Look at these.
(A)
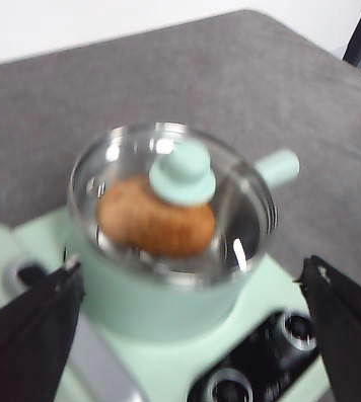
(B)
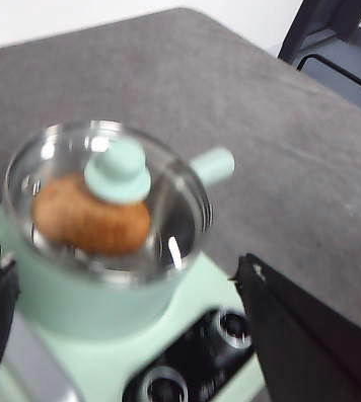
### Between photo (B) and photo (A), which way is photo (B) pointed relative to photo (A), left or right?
right

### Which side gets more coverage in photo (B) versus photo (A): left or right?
right

